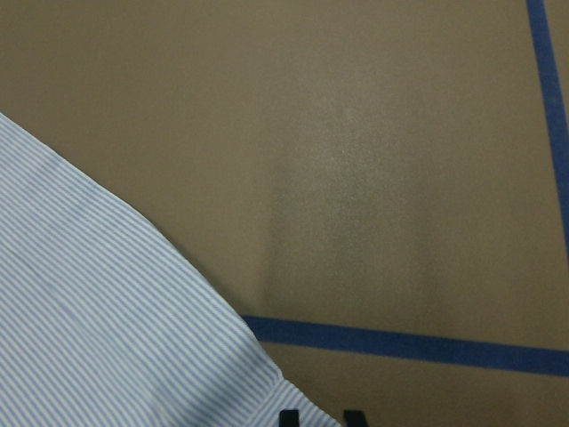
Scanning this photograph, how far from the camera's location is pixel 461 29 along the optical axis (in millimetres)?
234

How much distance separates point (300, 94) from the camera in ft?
0.734

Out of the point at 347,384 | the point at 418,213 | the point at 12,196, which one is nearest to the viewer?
the point at 347,384

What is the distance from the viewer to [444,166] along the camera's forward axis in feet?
0.650

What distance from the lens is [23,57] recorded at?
0.834 ft

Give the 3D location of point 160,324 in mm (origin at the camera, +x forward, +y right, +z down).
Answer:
(176, -53, 48)

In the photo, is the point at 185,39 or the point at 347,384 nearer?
the point at 347,384

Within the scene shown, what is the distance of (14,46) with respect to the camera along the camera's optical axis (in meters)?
0.259

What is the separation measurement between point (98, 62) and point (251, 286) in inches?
6.68

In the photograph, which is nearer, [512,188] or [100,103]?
[512,188]

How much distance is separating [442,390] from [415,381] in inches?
0.40

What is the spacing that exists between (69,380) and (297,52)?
20.0cm

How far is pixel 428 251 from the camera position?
0.595 ft

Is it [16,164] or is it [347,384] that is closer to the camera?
[347,384]

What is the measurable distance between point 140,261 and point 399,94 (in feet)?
0.512

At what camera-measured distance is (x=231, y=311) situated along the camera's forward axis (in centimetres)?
17.4

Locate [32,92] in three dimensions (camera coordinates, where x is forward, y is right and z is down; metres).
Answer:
(0.241, -0.149, -0.071)

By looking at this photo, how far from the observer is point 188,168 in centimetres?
21.0

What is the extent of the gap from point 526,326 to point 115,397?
0.553 feet

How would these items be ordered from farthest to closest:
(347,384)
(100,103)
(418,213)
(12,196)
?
(100,103)
(12,196)
(418,213)
(347,384)

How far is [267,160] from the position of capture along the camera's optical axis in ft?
0.682

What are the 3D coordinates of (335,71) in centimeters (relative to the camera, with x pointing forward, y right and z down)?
(22.9, 2.8, -7.8)
